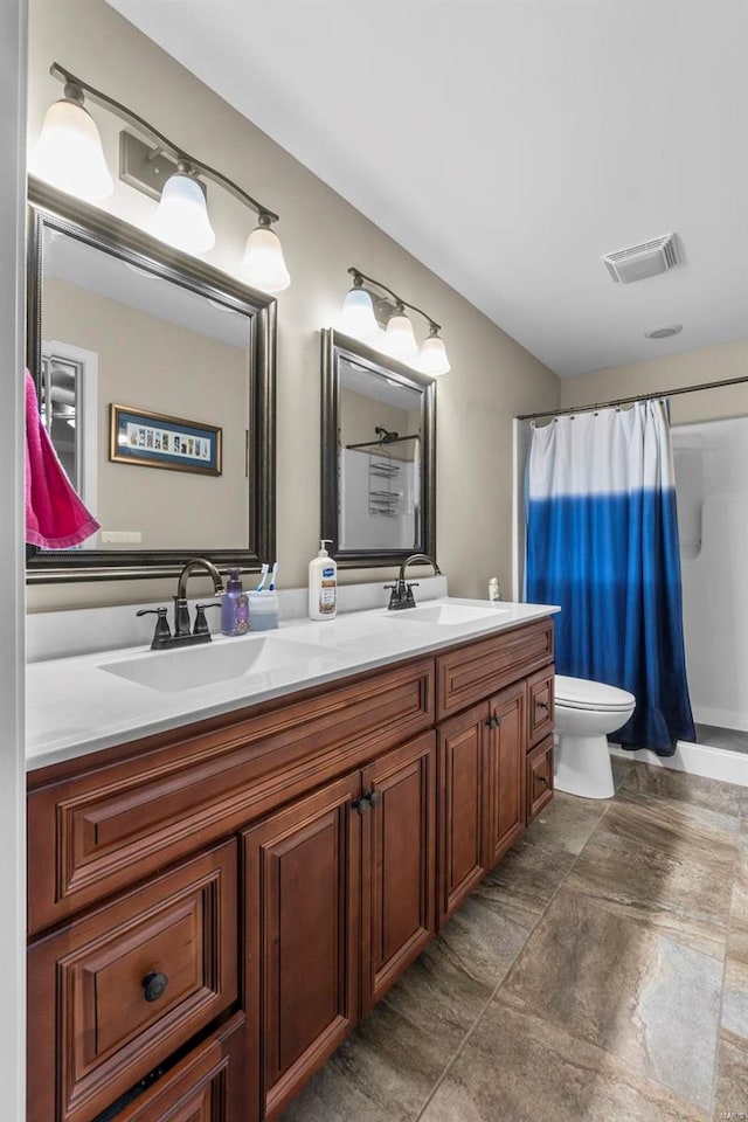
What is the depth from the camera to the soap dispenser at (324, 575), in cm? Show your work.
Opposite edges: (322, 540), (322, 620)
True size parallel to the image plane ≈ 25.1 cm
Apparent size = 620 − 540 = 80 px
Focal length ≈ 520 px
Depth = focal length × true size / apparent size = 520 × 25.1 / 80 = 163.2 cm
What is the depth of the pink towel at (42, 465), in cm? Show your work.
Opposite edges: (28, 370), (31, 546)
True size parallel to the image plane ≈ 32.7 cm
Apparent size = √((31 − 28)² + (546 − 370)²) = 176 px
Depth = focal length × true size / apparent size = 520 × 32.7 / 176 = 96.6 cm
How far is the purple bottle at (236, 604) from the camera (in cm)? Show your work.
Opposite edges: (234, 571), (234, 636)
True size parallel to the image plane ≈ 16.6 cm
Apparent size = 636 − 571 = 65 px
Depth = focal length × true size / apparent size = 520 × 16.6 / 65 = 132.8 cm
